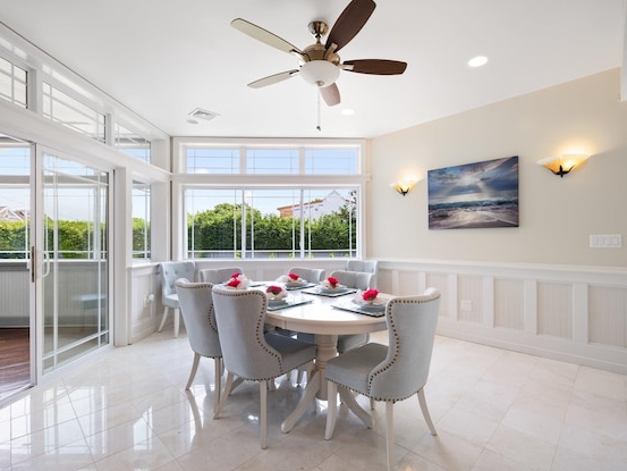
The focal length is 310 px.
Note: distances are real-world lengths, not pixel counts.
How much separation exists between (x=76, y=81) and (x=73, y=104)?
276 mm

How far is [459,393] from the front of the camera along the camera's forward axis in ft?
8.02

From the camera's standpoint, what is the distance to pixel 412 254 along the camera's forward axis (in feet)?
14.0

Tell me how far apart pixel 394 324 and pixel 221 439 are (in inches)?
53.2

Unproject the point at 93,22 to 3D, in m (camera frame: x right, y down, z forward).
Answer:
(-1.58, -1.55, 2.31)

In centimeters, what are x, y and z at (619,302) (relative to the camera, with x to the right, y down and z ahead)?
(290, 63, 271)

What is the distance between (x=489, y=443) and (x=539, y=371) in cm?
142

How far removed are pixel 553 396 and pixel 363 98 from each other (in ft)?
10.8

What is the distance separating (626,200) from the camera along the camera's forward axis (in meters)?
2.68

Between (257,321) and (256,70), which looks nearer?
(257,321)

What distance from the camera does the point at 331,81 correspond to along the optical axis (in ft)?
7.20

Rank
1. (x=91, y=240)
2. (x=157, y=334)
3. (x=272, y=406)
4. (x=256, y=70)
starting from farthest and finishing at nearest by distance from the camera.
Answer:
1. (x=157, y=334)
2. (x=91, y=240)
3. (x=256, y=70)
4. (x=272, y=406)

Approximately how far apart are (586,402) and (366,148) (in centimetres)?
390

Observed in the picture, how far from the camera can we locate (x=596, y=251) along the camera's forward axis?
2.84 m

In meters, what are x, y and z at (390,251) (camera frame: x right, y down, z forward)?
(1.18, 0.24, 4.55)

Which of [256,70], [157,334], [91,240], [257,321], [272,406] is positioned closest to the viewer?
[257,321]

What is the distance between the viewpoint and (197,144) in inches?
193

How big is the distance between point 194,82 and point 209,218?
229 cm

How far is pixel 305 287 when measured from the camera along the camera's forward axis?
3.06 m

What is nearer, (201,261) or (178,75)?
(178,75)

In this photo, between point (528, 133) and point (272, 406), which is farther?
point (528, 133)

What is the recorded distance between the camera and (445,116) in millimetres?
3858

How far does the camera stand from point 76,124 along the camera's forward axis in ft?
10.7
